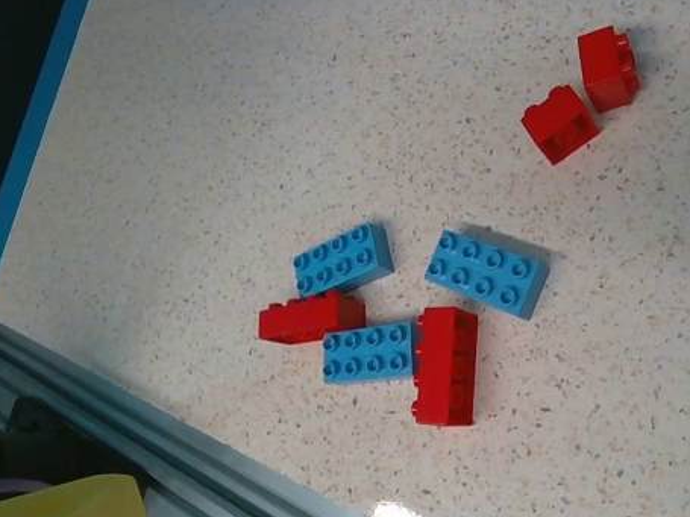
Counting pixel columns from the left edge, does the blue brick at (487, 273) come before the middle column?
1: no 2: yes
1: no
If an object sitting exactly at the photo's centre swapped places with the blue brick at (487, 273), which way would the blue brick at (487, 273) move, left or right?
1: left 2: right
1: left
